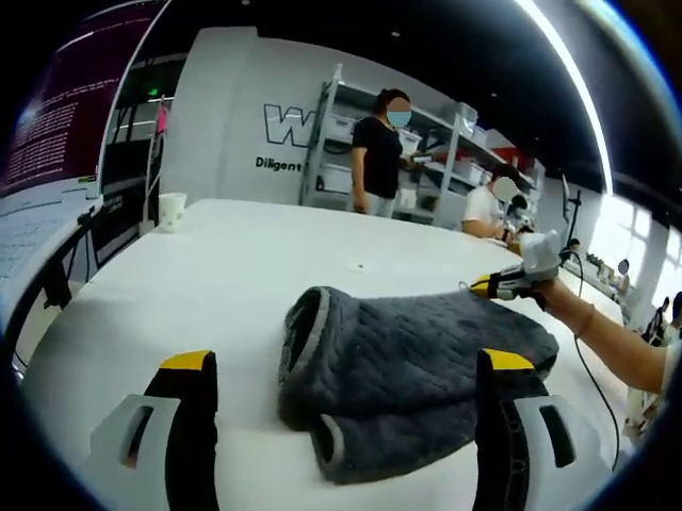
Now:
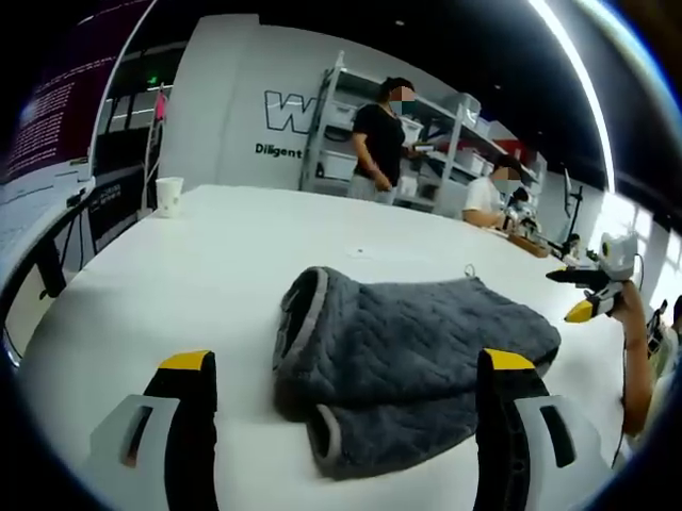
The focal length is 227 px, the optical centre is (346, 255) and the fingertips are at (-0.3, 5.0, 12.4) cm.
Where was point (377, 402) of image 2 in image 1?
[378, 412]
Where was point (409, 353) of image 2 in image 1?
[408, 366]
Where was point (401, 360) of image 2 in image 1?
[400, 372]
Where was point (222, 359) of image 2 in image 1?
[226, 370]
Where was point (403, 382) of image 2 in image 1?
[402, 393]
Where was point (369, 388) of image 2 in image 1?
[369, 398]
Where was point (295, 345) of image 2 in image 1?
[300, 359]
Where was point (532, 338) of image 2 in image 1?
[529, 346]
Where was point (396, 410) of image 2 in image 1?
[397, 419]
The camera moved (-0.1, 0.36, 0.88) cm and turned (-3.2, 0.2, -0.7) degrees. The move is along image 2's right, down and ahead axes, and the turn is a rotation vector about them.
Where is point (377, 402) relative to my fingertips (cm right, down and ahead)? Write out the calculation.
Same point in image 1: (378, 412)
Lens distortion: too large to triangulate
Depth ≈ 13.4 cm
Right of the camera ≈ 2.2 cm
Down from the camera ≈ 10.4 cm
From the fingertips = (right, down, depth) − fingertips = (2.2, 10.4, 13.4) − (-0.3, 5.0, 12.4) = (2.5, 5.4, 1.0) cm
Would the fingertips close on that exact spot? no
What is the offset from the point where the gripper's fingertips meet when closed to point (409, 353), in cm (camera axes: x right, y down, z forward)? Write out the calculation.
Same point in image 1: (408, 366)
Lens distortion: too large to triangulate
Depth ≈ 16.4 cm
Right of the camera ≈ 5.1 cm
Down from the camera ≈ 7.9 cm
From the fingertips = (right, down, depth) − fingertips = (5.1, 7.9, 16.4) − (-0.3, 5.0, 12.4) = (5.4, 2.9, 4.0) cm
Would the fingertips close on that exact spot? no
